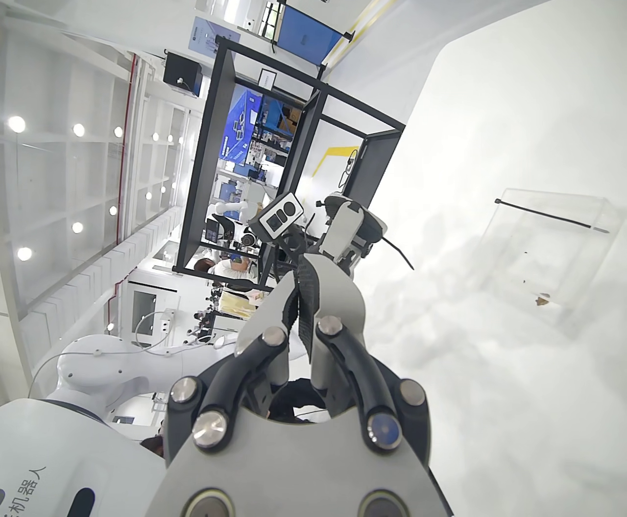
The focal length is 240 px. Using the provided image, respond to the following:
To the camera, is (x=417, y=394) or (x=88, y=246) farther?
(x=88, y=246)

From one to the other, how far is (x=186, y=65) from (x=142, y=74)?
189.1 centimetres

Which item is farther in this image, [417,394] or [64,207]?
[64,207]

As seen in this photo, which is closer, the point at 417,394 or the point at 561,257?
the point at 417,394

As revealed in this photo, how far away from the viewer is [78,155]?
111.81 inches

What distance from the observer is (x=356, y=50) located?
3.022 m

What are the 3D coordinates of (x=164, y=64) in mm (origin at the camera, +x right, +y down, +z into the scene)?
(-1552, -1986, 2422)

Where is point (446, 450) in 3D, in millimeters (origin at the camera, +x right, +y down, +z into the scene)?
(167, 243, 265)

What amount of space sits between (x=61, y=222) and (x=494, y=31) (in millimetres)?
4190

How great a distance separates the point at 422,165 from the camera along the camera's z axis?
0.439 metres

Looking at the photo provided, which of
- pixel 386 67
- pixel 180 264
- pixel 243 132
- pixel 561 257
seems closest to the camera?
pixel 561 257

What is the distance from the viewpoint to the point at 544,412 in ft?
0.628

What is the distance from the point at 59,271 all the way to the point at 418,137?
4279mm

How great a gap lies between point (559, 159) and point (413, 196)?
0.226 metres

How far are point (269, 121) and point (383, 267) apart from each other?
2576 millimetres

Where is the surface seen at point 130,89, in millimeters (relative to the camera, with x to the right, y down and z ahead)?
(-2756, -2446, 3451)

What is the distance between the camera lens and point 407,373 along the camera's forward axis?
0.354 metres

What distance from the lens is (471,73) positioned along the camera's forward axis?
376 mm

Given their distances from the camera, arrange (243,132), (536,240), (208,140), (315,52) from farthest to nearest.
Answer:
(315,52), (243,132), (208,140), (536,240)

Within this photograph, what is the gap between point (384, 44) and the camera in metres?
2.256

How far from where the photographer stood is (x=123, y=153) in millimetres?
3679

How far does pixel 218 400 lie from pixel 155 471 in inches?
14.93

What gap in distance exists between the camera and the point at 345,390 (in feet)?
0.241
